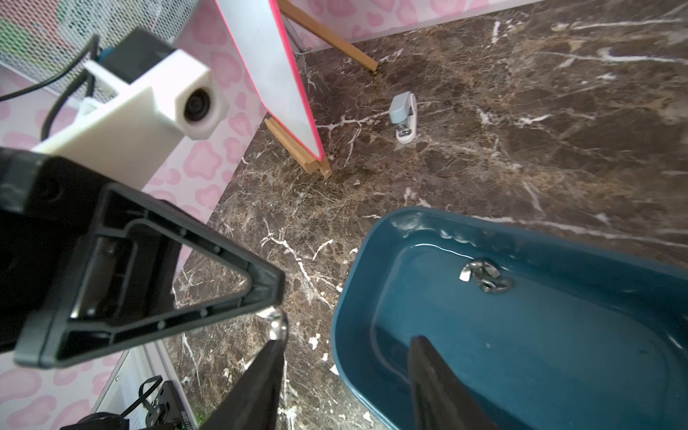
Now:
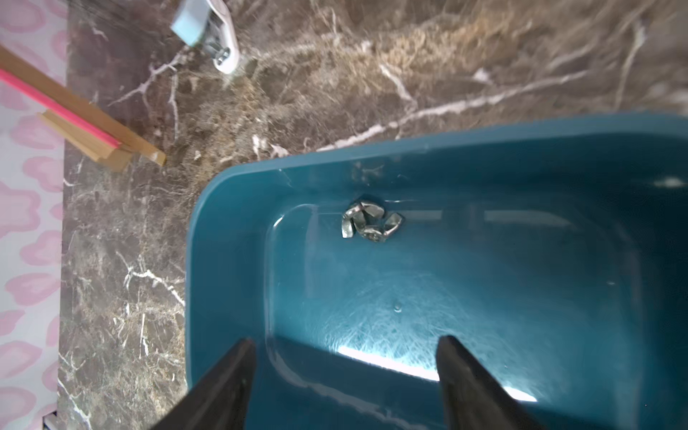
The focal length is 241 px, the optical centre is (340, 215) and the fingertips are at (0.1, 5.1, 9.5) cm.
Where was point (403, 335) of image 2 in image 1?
[487, 365]
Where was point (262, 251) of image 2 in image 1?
[392, 264]
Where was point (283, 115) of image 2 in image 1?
[436, 183]
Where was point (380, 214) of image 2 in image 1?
[495, 274]
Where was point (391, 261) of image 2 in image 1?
[494, 310]
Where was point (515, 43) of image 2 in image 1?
[634, 207]
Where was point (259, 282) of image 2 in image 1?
[380, 284]
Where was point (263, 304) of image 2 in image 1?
[378, 300]
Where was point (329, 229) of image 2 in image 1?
[450, 269]
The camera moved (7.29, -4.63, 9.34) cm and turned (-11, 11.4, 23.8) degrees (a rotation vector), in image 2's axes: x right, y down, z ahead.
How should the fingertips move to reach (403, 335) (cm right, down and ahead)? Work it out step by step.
In image 1: (487, 365)
Lens distortion: small
With the camera's turn undone = (487, 365) rotated by (11, -11.4, -23.8) degrees = (452, 247)
Parallax in y = 247 − 335 = -88 px
Pixels from centre = 247 − 215 = 32 px
Depth = (focal length × move down − pixels from centre × move ahead) / parallax = (241 × (-4.63) − 32 × 9.34) / (-88) = (-1115.83 − 298.88) / (-88) = -1414.71 / (-88) = 16.1 cm
Right of the camera ≈ 4.2 cm
Down from the camera ≈ 7.5 cm
Offset = (right, down, depth) − fingertips = (4.2, 7.5, 16.1) − (0.1, 5.1, 9.5) = (4.1, 2.4, 6.6) cm
Between the fingers? no
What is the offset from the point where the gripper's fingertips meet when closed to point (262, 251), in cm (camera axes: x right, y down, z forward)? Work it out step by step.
In image 1: (392, 264)
Lens distortion: small
With the camera's turn undone = (392, 264) rotated by (11, -11.4, -23.8) degrees = (349, 203)
Parallax in x = 349 − 262 = 87 px
Pixels from centre = 349 − 340 = 9 px
Depth = (focal length × move right − pixels from centre × move ahead) / parallax = (241 × 7.29 − 9 × 9.34) / 87 = (1756.89 − 84.06) / 87 = 1672.83 / 87 = 19.2 cm
Right of the camera ≈ -6.3 cm
Down from the camera ≈ 2.7 cm
Offset = (right, down, depth) − fingertips = (-6.3, 2.7, 19.2) − (0.1, 5.1, 9.5) = (-6.4, -2.4, 9.7) cm
Between the fingers? no
